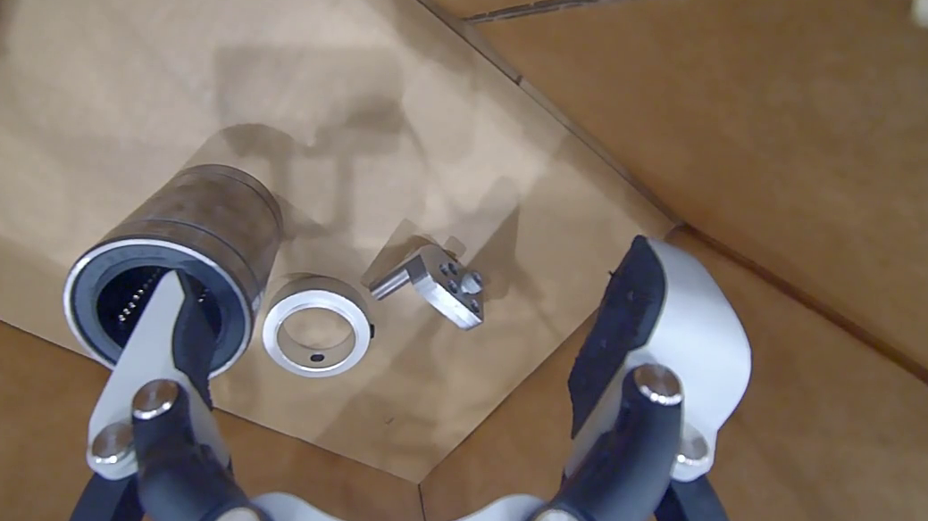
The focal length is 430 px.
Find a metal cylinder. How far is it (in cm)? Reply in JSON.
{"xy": [212, 224], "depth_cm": 12.9}
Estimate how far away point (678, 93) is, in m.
0.082
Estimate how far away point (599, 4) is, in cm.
7.2
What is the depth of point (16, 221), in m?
0.172
